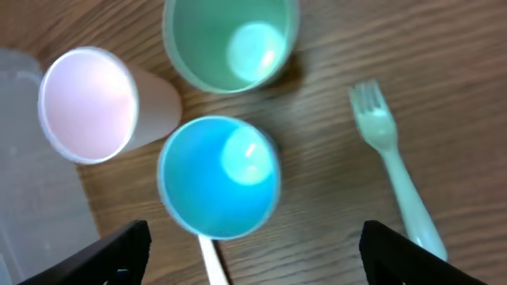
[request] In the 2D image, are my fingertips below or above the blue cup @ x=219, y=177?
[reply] Below
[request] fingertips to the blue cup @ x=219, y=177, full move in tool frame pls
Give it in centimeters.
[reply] Left by 2.9 centimetres, down by 5.2 centimetres, forward by 12.1 centimetres
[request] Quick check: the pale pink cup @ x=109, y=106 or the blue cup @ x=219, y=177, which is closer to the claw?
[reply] The blue cup
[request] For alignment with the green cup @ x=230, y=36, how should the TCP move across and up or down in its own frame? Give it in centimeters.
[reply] Left by 1.9 centimetres, up by 6.2 centimetres
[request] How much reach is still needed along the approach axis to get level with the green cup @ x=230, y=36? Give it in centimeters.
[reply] 16.6 centimetres
